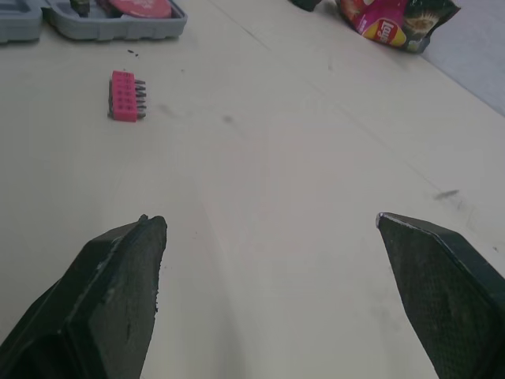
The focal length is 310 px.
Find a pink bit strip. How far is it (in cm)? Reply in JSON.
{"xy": [125, 95], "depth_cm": 20.8}
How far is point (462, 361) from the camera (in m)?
0.06
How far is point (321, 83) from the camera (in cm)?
34.2
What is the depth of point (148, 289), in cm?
8.2
